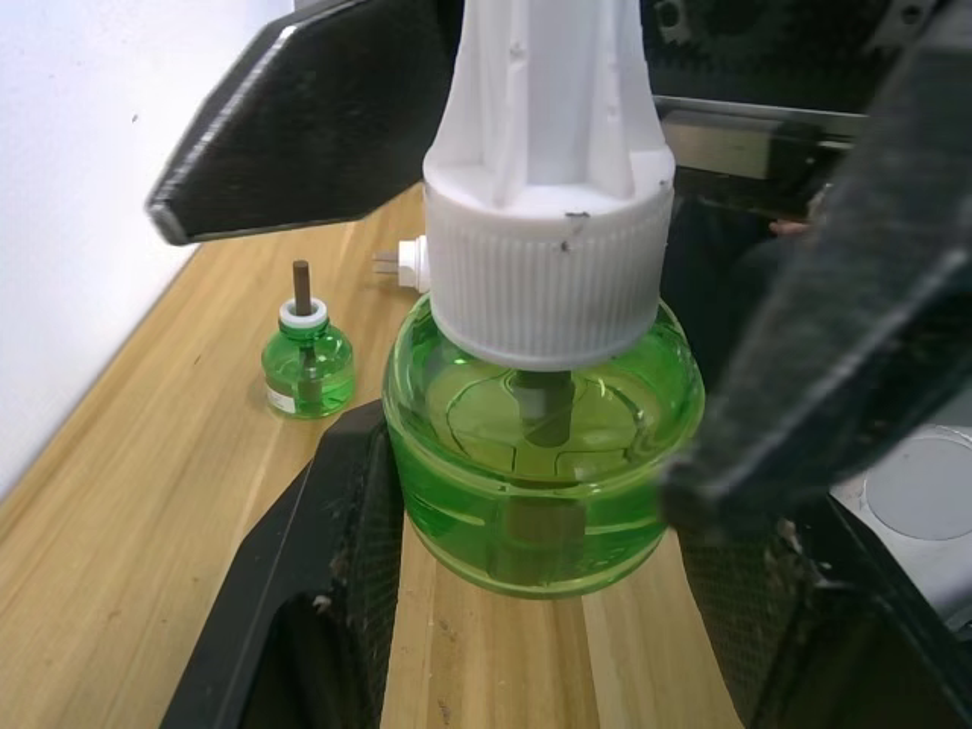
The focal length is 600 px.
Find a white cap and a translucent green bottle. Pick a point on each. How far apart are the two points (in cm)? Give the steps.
White cap: at (552, 163), depth ≈ 5.5 cm
Translucent green bottle: at (518, 504), depth ≈ 7.0 cm
Gap in the image plane ≈ 3.5 cm
Depth gap = 7.0 - 5.5 = 1.5 cm
Total distance = √(gap in the image plane² + depth gap²) = √(3.5² + 1.5²) = 3.8 cm
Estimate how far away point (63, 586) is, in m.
0.214
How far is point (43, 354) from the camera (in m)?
0.253
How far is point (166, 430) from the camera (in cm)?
27.2
